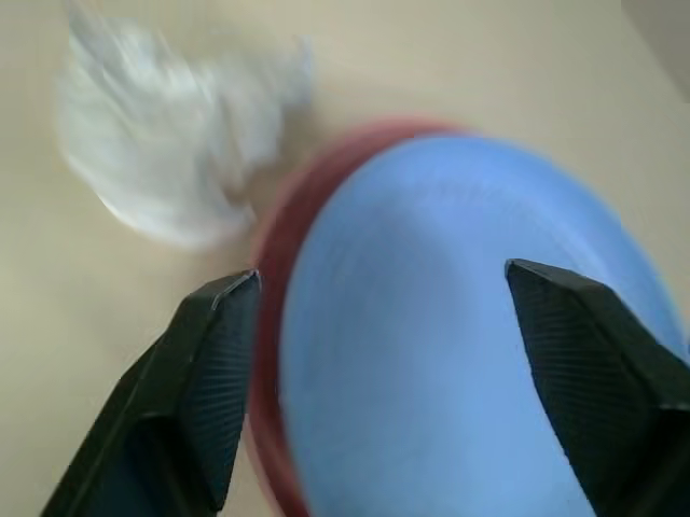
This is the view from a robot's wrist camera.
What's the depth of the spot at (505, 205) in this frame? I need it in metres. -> 0.216 m
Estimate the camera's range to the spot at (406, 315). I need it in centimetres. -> 17.7 cm
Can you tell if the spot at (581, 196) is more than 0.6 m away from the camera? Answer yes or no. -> no
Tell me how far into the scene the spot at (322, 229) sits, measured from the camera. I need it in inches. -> 6.4 in
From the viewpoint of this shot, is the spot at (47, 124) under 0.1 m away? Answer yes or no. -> no
